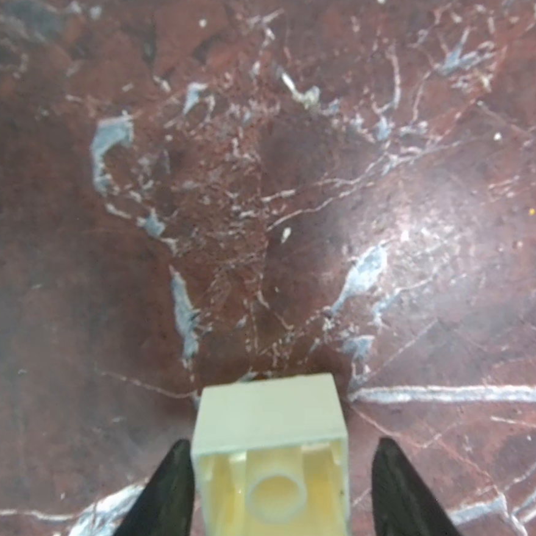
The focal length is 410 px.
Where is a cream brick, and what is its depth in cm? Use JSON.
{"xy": [272, 467], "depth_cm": 8.7}
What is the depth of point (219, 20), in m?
0.082
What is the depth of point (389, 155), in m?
0.092
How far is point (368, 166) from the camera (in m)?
0.092
